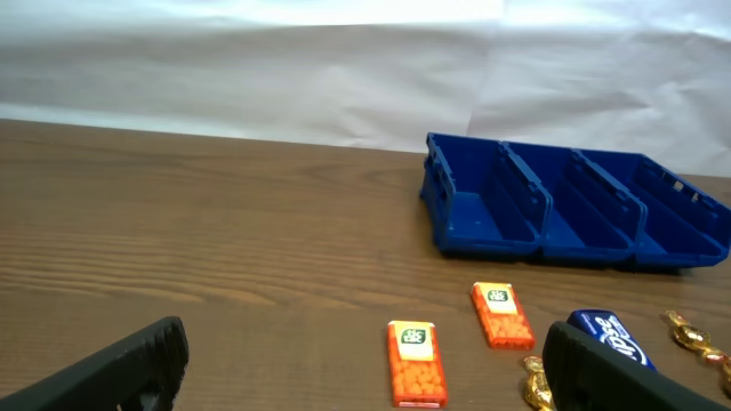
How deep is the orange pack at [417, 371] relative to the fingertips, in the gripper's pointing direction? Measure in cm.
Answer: 11.6
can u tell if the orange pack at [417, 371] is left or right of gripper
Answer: right
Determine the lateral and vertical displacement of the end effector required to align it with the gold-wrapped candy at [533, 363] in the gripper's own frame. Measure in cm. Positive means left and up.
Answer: -13.0, -16.7
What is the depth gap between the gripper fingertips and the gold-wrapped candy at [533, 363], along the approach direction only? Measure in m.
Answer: 0.143
